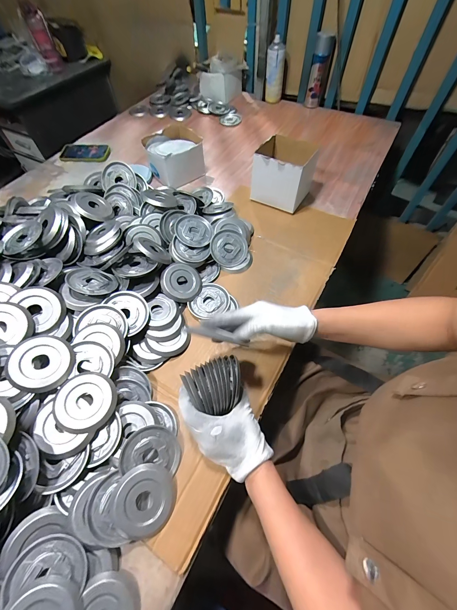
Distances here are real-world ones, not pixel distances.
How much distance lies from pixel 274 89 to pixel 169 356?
1.293 metres

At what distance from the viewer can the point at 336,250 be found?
608 millimetres

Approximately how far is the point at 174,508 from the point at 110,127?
1402 millimetres

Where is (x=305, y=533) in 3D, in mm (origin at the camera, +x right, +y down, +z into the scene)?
(89, 263, 294)

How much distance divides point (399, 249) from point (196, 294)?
121.8 cm

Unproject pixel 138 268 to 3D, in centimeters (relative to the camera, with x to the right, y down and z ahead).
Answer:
(-17.5, -7.1, 49.5)

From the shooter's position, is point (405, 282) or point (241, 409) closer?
point (241, 409)

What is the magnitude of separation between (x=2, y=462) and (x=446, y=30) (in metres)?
1.417

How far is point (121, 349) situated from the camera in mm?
432

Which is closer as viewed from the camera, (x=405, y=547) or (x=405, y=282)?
(x=405, y=547)

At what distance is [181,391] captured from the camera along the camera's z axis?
375 millimetres

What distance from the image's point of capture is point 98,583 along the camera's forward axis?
1.038 feet

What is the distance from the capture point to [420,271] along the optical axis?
135.1cm

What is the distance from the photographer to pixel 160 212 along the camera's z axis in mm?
601

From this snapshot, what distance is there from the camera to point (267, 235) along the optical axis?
0.653m

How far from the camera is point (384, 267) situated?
136.0cm

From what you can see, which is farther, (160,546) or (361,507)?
(160,546)

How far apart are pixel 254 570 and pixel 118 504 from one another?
25.4 centimetres

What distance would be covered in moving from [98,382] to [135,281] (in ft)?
0.657

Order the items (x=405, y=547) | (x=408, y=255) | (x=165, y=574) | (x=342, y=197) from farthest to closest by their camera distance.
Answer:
(x=408, y=255)
(x=342, y=197)
(x=165, y=574)
(x=405, y=547)

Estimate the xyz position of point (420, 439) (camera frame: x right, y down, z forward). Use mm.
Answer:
(165, 115, 220)

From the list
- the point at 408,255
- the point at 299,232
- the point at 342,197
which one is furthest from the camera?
the point at 408,255

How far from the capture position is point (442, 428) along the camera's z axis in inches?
8.28
